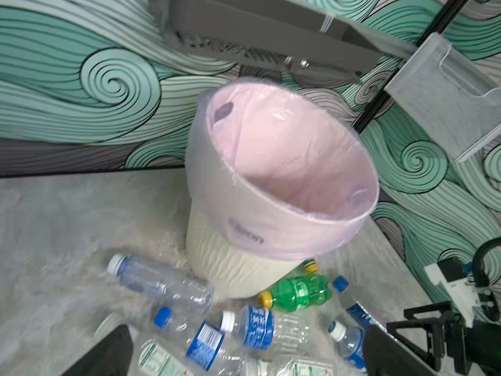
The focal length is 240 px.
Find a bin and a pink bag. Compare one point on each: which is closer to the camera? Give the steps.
Bin: pixel (224, 270), depth ≈ 39.4 cm
Pink bag: pixel (279, 229), depth ≈ 27.5 cm
Comparison: 27.5 < 39.4
Closer to the camera: pink bag
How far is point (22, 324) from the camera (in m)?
0.354
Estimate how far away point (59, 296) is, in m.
0.387
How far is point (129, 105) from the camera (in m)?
0.496
